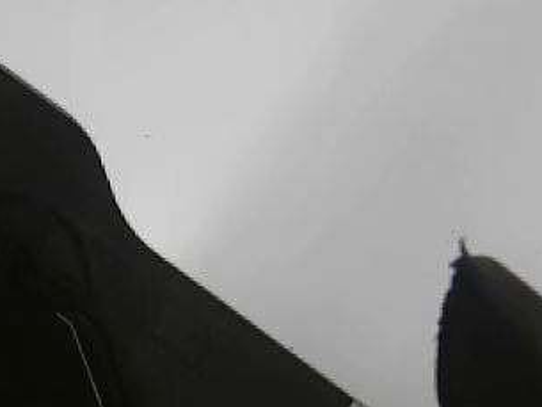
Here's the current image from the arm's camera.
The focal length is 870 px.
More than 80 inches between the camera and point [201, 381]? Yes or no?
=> no
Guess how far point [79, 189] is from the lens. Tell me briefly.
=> Looks like 41.7 inches.
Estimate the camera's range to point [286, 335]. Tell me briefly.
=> Roughly 13.7 inches.
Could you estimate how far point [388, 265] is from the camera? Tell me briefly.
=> Somewhere near 13.9 inches.
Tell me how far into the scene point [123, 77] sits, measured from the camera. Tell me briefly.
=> Close to 13.8 inches.
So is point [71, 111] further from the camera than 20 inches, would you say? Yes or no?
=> no
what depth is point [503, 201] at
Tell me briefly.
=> Depth: 14.2 inches.
